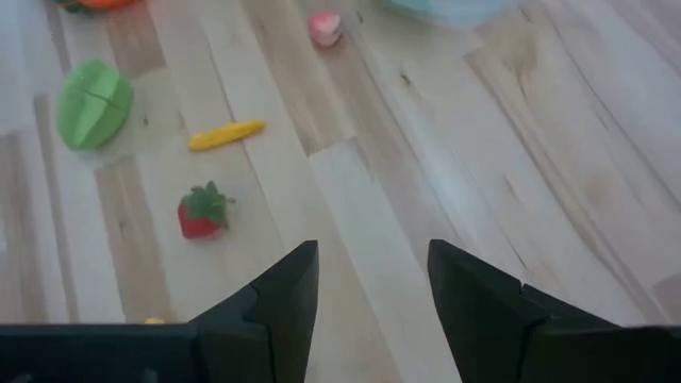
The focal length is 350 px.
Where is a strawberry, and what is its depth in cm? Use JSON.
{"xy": [202, 209], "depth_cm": 25.0}
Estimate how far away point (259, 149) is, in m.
0.29
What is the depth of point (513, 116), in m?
0.27
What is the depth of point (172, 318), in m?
0.26
